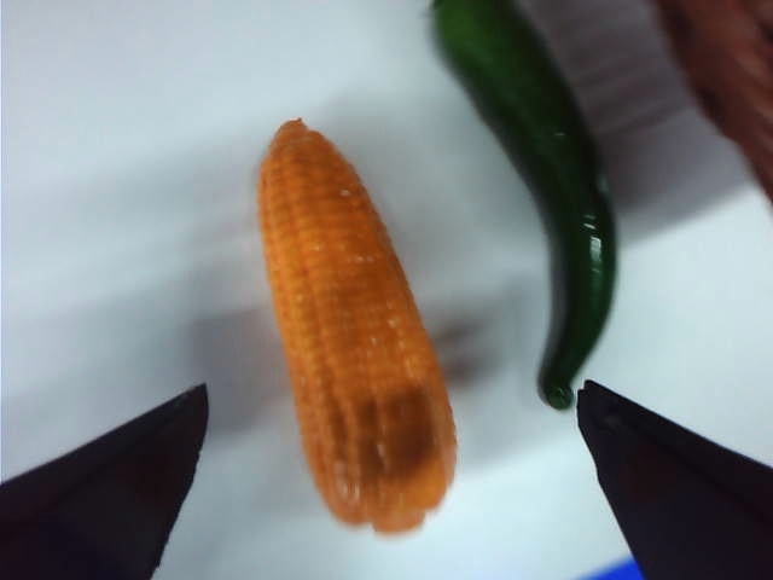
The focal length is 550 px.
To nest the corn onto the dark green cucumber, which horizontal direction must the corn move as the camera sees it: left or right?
Right

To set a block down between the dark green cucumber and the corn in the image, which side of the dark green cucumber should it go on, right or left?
Left

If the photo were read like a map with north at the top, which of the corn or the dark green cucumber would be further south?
The corn

